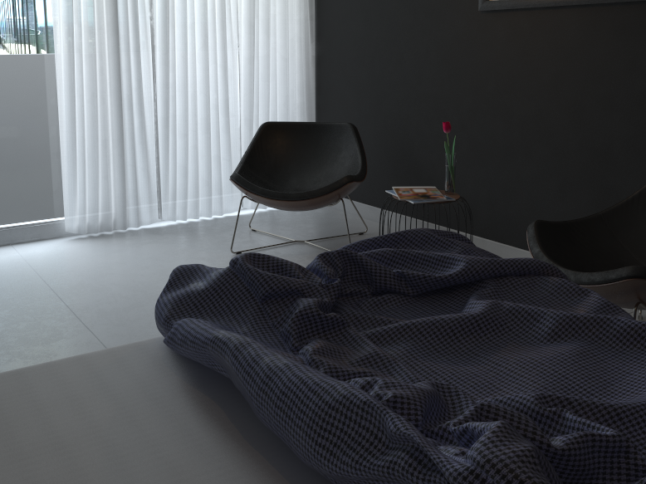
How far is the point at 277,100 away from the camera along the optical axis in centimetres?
514

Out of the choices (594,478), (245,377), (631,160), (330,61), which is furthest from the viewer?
(330,61)

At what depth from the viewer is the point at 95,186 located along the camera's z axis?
4486mm

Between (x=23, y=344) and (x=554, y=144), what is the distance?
2574 millimetres

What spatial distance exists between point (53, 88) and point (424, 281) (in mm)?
3322

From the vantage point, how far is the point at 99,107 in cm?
443

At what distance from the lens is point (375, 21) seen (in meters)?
4.57

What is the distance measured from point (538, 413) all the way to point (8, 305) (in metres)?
2.74

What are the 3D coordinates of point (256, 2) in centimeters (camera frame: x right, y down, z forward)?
(-45, -162, 483)

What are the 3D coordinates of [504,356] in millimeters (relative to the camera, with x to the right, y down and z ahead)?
(370, 231, 1551)

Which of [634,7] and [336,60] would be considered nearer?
[634,7]

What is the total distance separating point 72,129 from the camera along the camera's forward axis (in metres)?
4.32

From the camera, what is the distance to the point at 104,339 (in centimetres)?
299

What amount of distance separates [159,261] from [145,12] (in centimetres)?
161

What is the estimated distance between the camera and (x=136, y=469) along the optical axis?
1314 mm

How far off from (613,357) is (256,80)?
3.82 meters

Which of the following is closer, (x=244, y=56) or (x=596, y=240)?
(x=596, y=240)

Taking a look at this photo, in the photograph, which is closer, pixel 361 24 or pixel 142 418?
pixel 142 418

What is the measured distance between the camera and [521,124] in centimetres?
375

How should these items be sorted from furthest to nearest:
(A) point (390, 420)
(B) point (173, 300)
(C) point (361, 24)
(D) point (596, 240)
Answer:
(C) point (361, 24) > (D) point (596, 240) > (B) point (173, 300) > (A) point (390, 420)

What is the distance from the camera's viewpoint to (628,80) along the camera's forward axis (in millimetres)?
3215

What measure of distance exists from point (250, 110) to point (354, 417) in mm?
4062

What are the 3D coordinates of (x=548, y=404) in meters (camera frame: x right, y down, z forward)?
(0.39, 0.28, 1.32)
